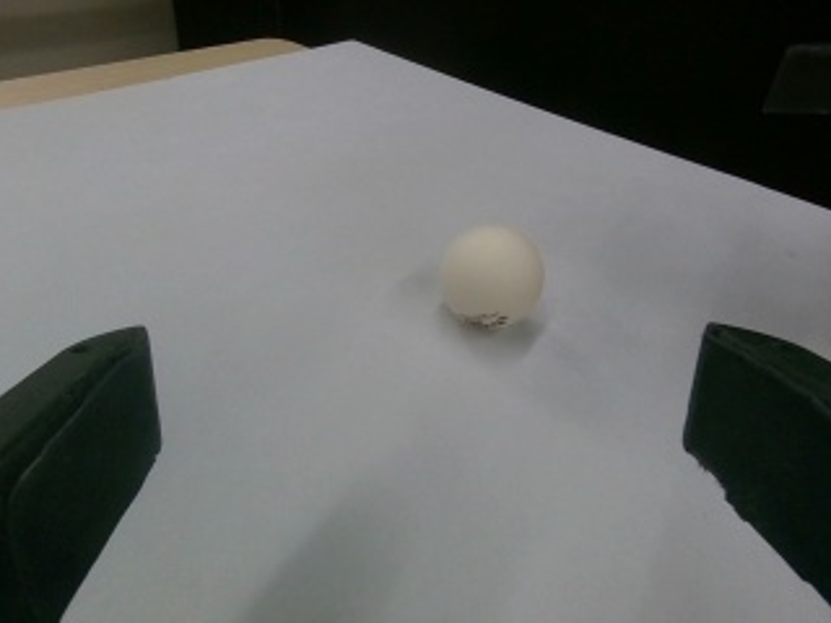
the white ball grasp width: 1.5 inches
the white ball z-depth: 8.1 inches
